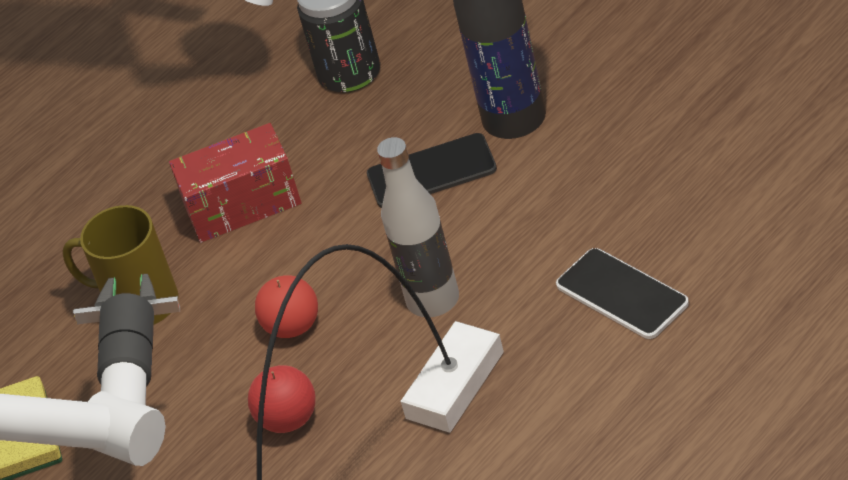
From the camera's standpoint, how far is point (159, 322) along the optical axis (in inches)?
117.71

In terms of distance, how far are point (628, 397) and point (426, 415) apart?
0.212 meters

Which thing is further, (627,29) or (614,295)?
(627,29)

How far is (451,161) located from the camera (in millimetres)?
3070

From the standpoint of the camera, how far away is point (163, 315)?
2.989m

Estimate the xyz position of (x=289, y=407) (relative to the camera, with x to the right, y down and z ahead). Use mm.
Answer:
(-141, 175, 2795)

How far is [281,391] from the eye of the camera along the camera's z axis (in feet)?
9.173

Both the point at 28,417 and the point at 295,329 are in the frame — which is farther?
the point at 295,329

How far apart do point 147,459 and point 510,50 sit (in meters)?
0.666

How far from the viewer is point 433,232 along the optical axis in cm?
283.8

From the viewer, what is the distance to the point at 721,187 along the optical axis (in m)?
2.971

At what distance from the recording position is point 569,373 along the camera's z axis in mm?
2822

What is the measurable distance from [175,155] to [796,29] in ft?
2.455

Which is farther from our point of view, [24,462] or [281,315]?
[24,462]

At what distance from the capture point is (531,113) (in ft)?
10.082

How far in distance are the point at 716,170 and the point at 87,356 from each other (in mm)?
733

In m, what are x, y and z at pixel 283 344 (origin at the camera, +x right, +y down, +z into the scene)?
(-0.154, 0.115, 2.930)
